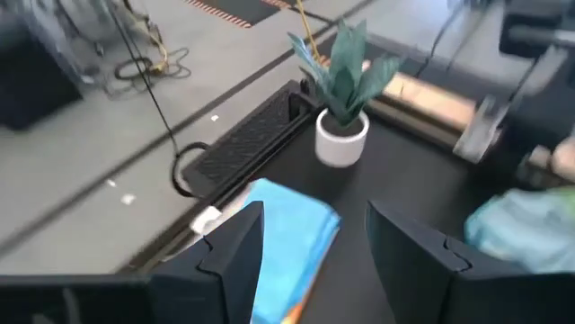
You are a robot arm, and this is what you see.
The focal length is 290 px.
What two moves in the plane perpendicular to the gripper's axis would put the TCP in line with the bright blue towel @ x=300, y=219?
0.006 metres to the right, 0.184 metres down.
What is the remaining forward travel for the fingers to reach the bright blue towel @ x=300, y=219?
Around 0.311 metres.
